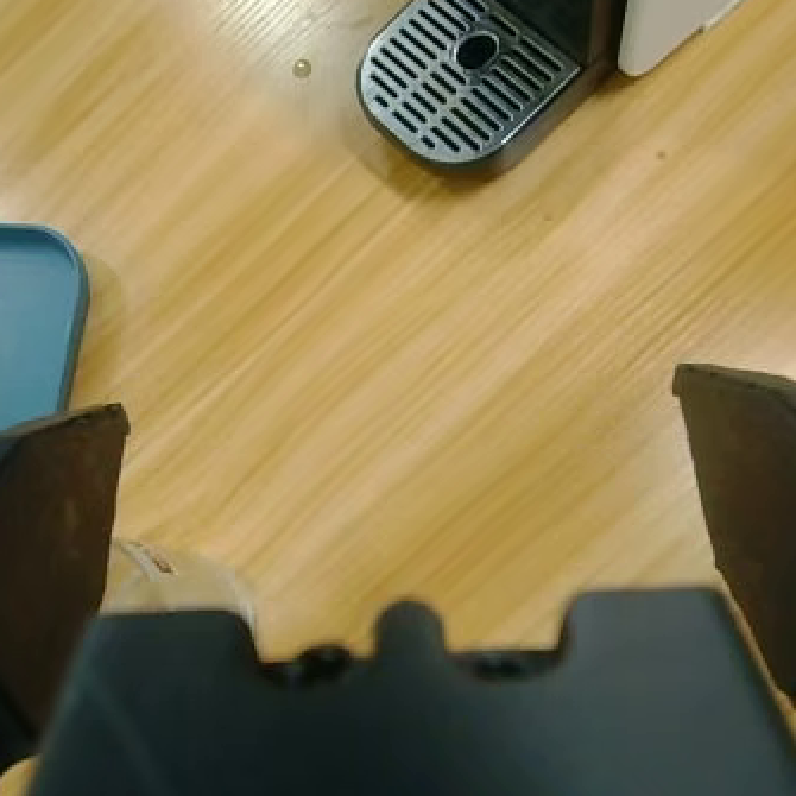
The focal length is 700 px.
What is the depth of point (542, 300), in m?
0.31
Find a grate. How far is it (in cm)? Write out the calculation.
Location: (459, 77)
Edge pixels: (394, 137), (514, 18)
Size in pixels = √((514 − 394)² + (137 − 18)²) = 169 px
True size ≈ 7.4 cm
Depth = focal length × true size ÷ size in pixels = 700 × 7.4 ÷ 169 = 30.7 cm
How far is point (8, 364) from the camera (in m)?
0.35
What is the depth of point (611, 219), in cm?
31.1
